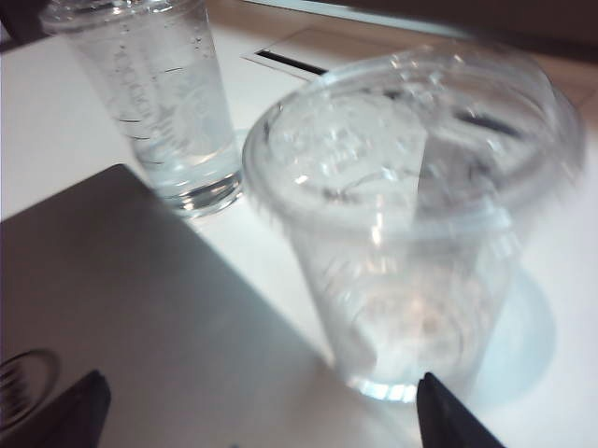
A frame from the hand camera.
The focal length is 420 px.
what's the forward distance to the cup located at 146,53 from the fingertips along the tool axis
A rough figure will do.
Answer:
Around 18 cm forward.
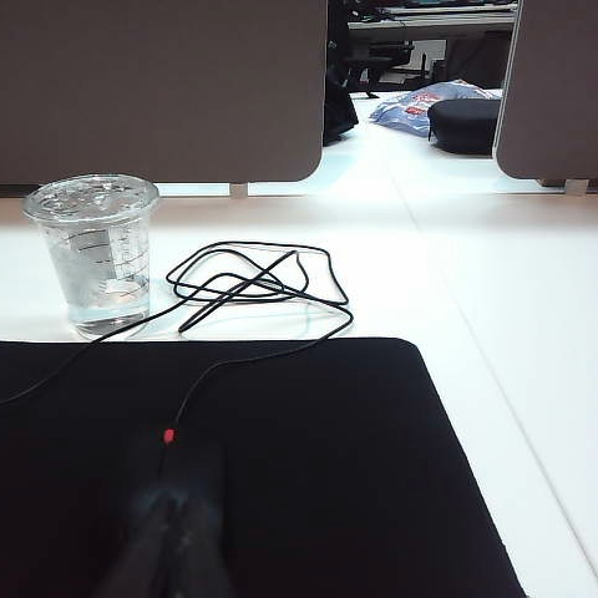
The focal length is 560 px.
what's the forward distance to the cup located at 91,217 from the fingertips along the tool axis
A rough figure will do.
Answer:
Around 28 cm forward.
